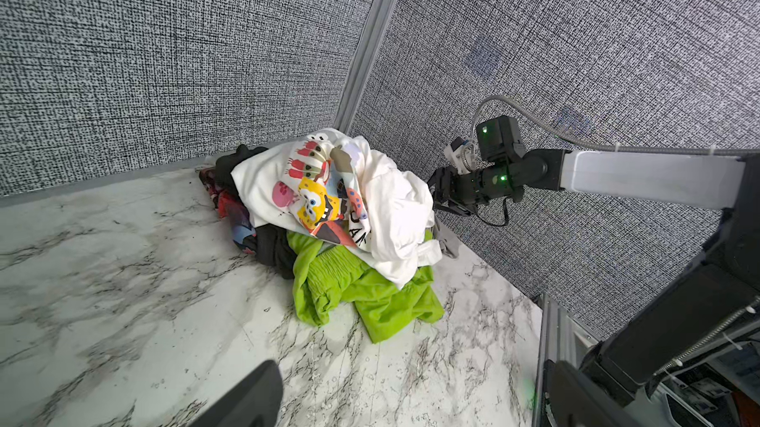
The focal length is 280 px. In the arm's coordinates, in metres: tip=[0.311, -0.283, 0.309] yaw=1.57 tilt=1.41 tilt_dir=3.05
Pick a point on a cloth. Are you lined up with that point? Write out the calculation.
Cloth: pixel (401, 251)
Going straight down, the gripper lands: below the picture
Offset right in the picture: about 0.073 m
Offset up in the picture: about 0.242 m
Picture right, in the arm's axes = (cos(yaw), sin(yaw)) = (cos(1.57), sin(1.57)) = (0.001, 1.000)
Picture up, in the arm's axes = (-sin(yaw), cos(yaw)) = (-1.000, 0.001)
Move = offset right * picture right + offset up * picture up = 0.073 * (0.001, 1.000) + 0.242 * (-1.000, 0.001) = (-0.242, 0.073) m
New position = tip + move = (0.311, -0.283) + (-0.242, 0.073) = (0.069, -0.210) m
Length of the move = sqrt((-0.242)^2 + 0.073^2) = 0.253 m
Lined up (within 0.02 m)? 0.253 >= 0.02, so no
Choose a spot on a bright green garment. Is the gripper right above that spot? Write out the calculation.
Bright green garment: pixel (334, 277)
Going straight down, the gripper lands: below the picture
Offset right in the picture: about 0.001 m
Offset up in the picture: about 0.223 m
Picture right, in the arm's axes = (cos(yaw), sin(yaw)) = (cos(1.57), sin(1.57)) = (0.001, 1.000)
Picture up, in the arm's axes = (-sin(yaw), cos(yaw)) = (-1.000, 0.001)
Move = offset right * picture right + offset up * picture up = 0.001 * (0.001, 1.000) + 0.223 * (-1.000, 0.001) = (-0.223, 0.001) m
New position = tip + move = (0.311, -0.283) + (-0.223, 0.001) = (0.088, -0.282) m
Length of the move = sqrt((-0.223)^2 + 0.001^2) = 0.223 m
Lined up (within 0.02 m)? 0.223 >= 0.02, so no
